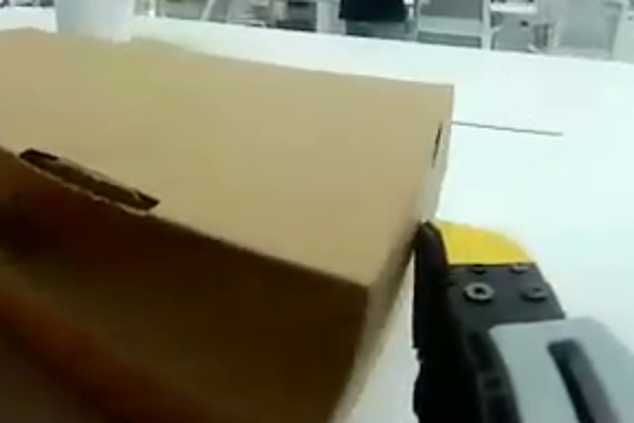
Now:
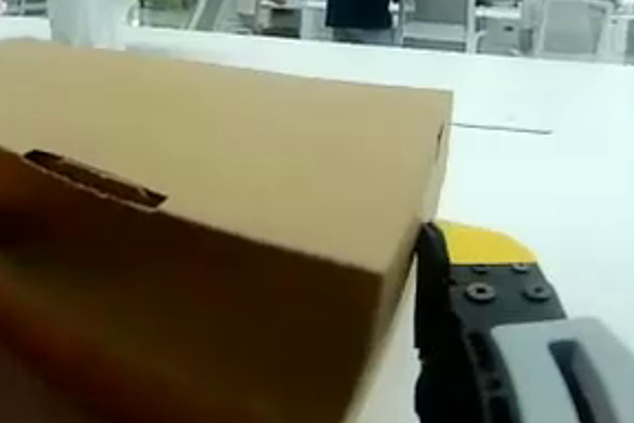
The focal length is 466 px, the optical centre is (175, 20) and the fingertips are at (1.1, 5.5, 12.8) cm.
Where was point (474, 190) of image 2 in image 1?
[476, 189]
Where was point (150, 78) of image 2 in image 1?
[151, 71]
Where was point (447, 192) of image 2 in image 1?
[447, 191]
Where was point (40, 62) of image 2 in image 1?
[41, 55]
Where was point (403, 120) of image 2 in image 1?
[403, 117]
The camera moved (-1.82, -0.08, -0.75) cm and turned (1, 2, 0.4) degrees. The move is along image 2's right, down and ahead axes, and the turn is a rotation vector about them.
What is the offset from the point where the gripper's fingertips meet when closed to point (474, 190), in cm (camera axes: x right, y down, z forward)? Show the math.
Same point in image 1: (476, 189)
Lens distortion: too large to triangulate
Depth by eye ~ 26.5 cm
Right of the camera ~ 21.3 cm
Down from the camera ~ 12.1 cm
Offset = (right, down, depth) - fingertips = (21.3, 12.1, 26.5) - (1.1, 5.5, 12.8) = (20.2, 6.6, 13.7) cm
Would the fingertips close on that exact spot? no
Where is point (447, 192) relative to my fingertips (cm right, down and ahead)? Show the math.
Same point in image 1: (447, 191)
Lens distortion: too large to triangulate
Depth by eye ~ 26.8 cm
Right of the camera ~ 19.0 cm
Down from the camera ~ 12.0 cm
Offset = (right, down, depth) - fingertips = (19.0, 12.0, 26.8) - (1.1, 5.5, 12.8) = (17.9, 6.5, 14.0) cm
Would the fingertips close on that exact spot? no
